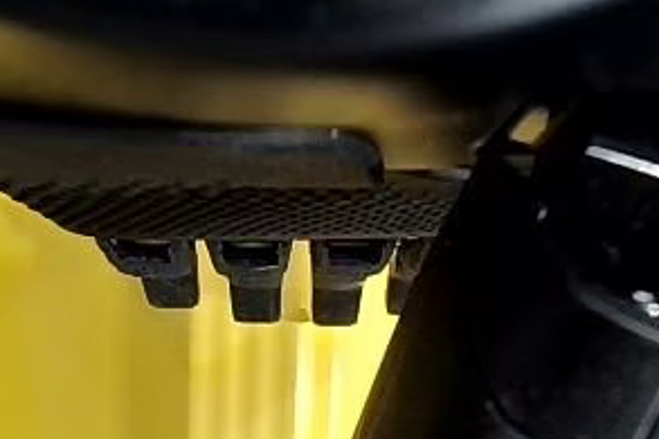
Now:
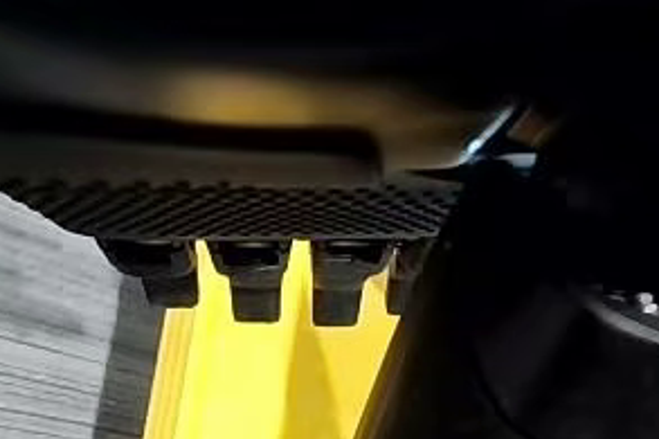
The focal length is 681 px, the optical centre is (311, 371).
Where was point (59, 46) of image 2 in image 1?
on the gripper
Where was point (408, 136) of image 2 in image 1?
on the gripper
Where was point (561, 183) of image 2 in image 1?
on the gripper
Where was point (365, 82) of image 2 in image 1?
on the gripper
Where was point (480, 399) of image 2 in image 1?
on the gripper
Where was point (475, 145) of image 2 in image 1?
on the gripper
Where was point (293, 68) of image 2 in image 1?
on the gripper
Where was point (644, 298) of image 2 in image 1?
on the gripper
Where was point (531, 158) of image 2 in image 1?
on the gripper
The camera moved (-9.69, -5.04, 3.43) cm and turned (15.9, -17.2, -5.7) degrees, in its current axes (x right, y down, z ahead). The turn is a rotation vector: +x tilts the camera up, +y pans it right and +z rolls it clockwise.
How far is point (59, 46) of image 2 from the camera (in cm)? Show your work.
In image 1: it moves with the camera, so can't triangulate
Estimated depth ≈ 4.9 cm
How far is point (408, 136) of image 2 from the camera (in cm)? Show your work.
In image 1: it moves with the camera, so can't triangulate
Estimated depth ≈ 5.8 cm
